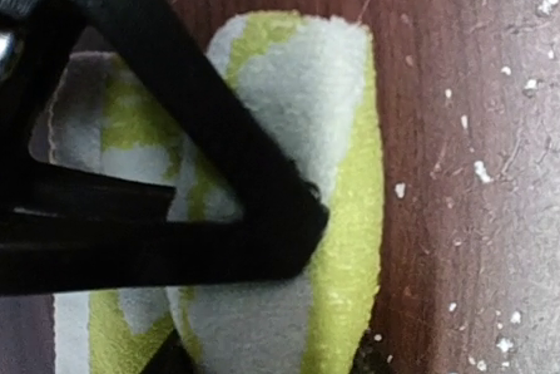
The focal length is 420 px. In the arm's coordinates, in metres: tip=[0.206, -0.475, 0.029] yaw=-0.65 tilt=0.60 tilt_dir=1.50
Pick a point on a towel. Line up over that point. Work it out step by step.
Towel: at (271, 347)
Going straight down, the gripper lands at: (268, 349)
Gap right in the image ≈ 0.006 m
Gap up in the image ≈ 0.010 m
Image right, in the arm's axes = (cos(yaw), sin(yaw)) = (cos(-0.65), sin(-0.65)) = (0.796, -0.605)
Image up, in the arm's axes = (-sin(yaw), cos(yaw)) = (0.605, 0.796)
Move = gap right · image right + gap up · image up = 0.006 · (0.796, -0.605) + 0.010 · (0.605, 0.796) = (0.011, 0.004) m
New position = tip + move = (0.206, -0.475) + (0.011, 0.004) = (0.217, -0.471) m
Distance to move = √(0.011² + 0.004²) = 0.012 m
Already lined up (within 0.02 m)? 0.012 < 0.02, so yes
